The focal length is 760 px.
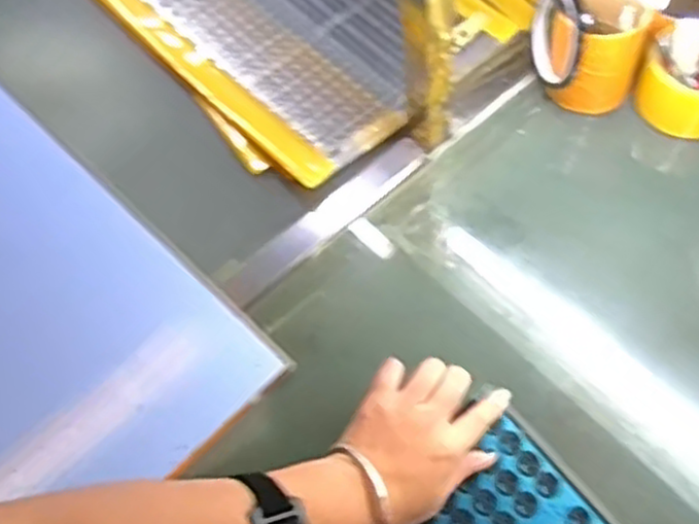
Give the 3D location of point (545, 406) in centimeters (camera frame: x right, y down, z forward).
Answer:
(15.9, 11.6, 60.5)

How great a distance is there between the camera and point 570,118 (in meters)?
0.738

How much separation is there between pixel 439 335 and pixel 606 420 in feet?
0.497

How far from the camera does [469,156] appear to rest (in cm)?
70.9

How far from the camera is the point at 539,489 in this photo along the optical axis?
562 millimetres

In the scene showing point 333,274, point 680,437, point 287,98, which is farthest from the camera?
point 287,98

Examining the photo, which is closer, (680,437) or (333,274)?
(680,437)

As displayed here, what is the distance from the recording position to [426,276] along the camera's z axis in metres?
0.661

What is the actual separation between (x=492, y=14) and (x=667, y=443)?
1.476ft

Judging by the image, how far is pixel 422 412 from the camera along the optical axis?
0.536 metres

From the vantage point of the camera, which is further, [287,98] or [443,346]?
[287,98]

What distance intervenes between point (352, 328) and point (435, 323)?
0.071 m

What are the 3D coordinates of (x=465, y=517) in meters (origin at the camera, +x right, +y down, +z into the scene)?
(0.088, 0.188, 0.561)

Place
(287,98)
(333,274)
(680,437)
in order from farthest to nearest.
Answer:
(287,98), (333,274), (680,437)

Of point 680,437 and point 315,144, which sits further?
point 315,144

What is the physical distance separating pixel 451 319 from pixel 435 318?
0.044 ft

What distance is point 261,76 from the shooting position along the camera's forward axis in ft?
2.470

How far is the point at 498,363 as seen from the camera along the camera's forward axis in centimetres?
62.3

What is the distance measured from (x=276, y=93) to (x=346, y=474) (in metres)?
0.390

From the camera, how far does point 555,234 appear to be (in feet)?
2.304

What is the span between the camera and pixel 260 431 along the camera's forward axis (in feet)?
2.062

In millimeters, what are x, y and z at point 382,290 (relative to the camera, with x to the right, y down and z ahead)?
(31, 25, 663)

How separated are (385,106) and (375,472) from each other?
1.221 feet
